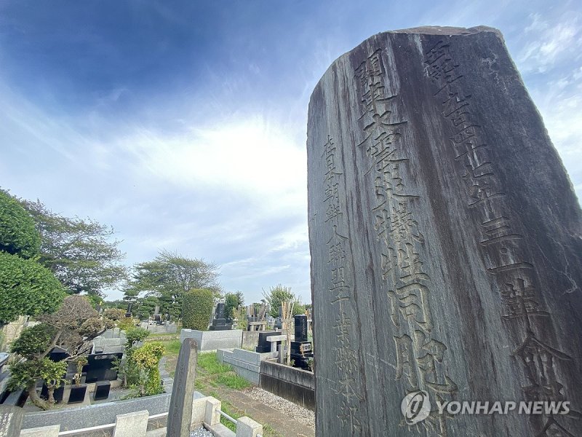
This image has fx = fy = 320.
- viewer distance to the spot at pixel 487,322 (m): 1.60
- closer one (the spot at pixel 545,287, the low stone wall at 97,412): spot at pixel 545,287
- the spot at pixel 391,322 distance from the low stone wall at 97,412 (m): 4.29
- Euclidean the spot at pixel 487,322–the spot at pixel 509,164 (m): 0.82
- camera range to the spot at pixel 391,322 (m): 1.86
